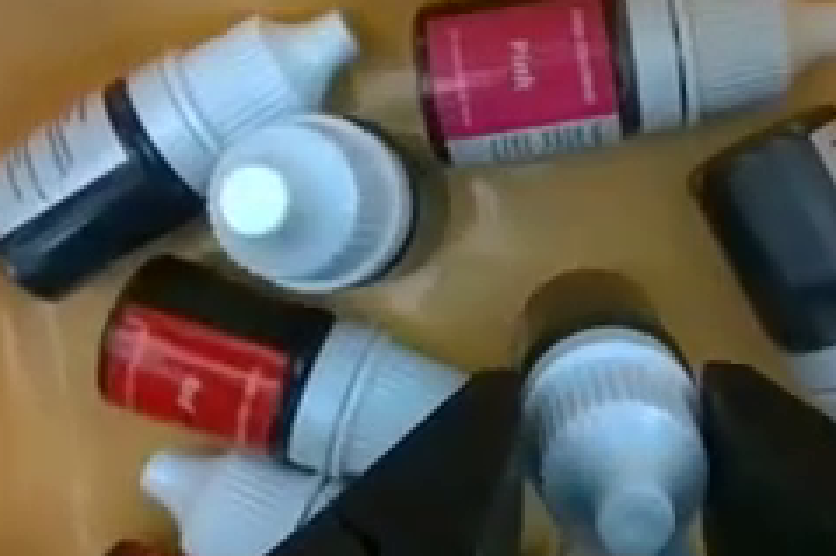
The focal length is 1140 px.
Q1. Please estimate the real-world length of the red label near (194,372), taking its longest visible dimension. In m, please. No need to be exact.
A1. 0.02 meters

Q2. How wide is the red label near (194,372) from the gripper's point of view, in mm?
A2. 11 millimeters

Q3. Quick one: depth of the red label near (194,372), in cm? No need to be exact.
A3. 13 centimeters

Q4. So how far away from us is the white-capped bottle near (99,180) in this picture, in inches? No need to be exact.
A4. 5 inches

